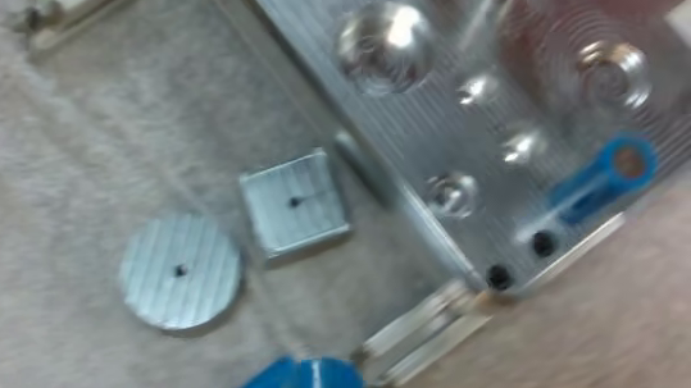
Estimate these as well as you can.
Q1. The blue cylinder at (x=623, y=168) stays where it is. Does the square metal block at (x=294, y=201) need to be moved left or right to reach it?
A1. right

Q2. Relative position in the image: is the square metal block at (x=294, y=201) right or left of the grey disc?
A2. right

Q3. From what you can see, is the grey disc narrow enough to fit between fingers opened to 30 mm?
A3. nope

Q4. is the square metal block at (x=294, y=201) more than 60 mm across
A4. nope

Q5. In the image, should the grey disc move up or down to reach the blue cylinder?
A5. up

